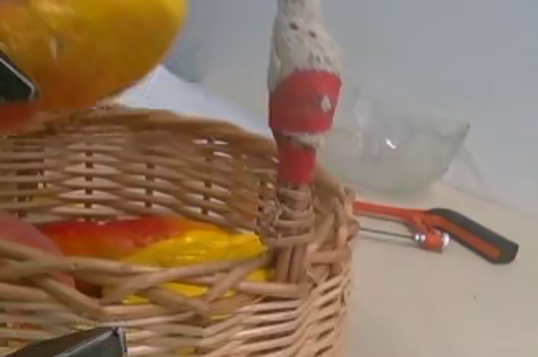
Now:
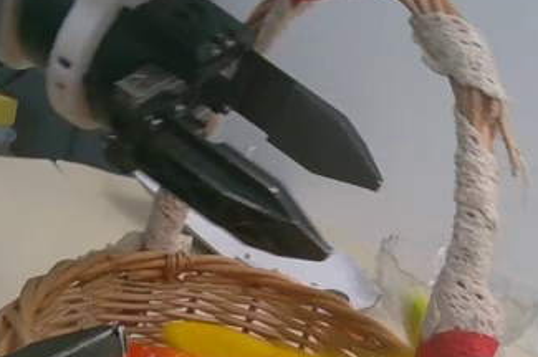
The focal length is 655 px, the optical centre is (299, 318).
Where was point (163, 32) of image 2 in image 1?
out of view
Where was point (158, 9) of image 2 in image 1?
out of view
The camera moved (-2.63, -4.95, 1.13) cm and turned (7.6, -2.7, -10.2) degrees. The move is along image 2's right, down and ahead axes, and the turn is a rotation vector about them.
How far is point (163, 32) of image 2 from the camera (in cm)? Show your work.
Same point in image 1: out of view, so can't triangulate
Depth ≈ 20.6 cm
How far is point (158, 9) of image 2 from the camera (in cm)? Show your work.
Same point in image 1: out of view, so can't triangulate
Depth ≈ 20.8 cm
